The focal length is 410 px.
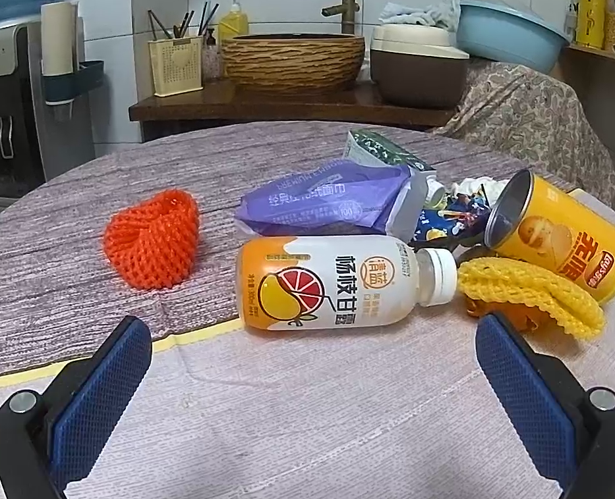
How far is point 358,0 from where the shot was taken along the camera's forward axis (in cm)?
111.4

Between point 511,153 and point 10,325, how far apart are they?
3.292 feet

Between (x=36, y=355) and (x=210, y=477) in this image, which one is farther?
(x=36, y=355)

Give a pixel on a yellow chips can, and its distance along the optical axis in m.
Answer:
(563, 241), 0.241 m

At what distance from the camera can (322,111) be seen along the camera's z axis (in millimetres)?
869

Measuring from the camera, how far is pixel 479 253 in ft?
0.979

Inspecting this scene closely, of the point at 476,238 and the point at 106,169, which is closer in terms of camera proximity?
the point at 476,238

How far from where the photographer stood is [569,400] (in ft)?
0.223

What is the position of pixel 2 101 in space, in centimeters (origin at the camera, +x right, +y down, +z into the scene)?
(-70.6, -31.2, 68.6)

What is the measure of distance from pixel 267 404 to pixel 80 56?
1.059 metres

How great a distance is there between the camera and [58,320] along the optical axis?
260 mm

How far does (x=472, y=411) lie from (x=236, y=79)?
0.942 metres

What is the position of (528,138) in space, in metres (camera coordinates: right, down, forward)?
(0.536, -0.256, 0.848)

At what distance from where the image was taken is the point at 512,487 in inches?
6.49

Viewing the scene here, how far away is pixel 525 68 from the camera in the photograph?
78.6 cm

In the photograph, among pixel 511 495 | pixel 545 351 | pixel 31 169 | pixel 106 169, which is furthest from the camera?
pixel 31 169

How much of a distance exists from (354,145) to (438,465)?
0.354m

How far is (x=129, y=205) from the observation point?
1.375 feet

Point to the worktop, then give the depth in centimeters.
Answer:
[313,451], 19.4 centimeters

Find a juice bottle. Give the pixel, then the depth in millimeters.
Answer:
(333, 287), 236 millimeters
